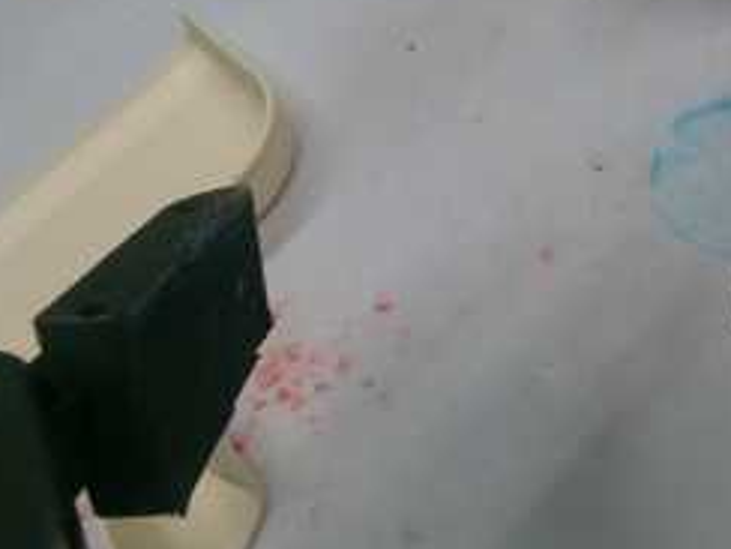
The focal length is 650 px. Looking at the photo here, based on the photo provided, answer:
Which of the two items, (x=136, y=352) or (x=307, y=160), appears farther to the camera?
(x=307, y=160)

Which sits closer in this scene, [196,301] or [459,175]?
[196,301]

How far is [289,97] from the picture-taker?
23.0cm

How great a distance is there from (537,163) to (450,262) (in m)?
0.038

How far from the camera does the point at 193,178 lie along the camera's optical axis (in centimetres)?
22.6

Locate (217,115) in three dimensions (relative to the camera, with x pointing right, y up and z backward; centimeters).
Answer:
(-5.1, 5.6, -23.7)

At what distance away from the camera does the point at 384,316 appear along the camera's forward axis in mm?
172

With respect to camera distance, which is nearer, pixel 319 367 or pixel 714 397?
pixel 714 397

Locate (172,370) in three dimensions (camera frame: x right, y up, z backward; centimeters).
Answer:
(-2.2, -1.1, -8.1)

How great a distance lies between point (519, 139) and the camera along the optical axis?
18.3cm

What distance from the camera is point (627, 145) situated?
0.548 feet

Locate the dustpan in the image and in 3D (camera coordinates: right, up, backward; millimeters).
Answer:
(61, 223), at (-103, 18, -241)

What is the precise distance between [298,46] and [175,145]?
56 mm

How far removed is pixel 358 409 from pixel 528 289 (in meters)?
0.052

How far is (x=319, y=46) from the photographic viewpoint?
0.238 metres

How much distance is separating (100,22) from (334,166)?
0.539 feet

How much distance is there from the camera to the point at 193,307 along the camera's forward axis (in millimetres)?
86

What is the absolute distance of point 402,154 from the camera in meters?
0.197
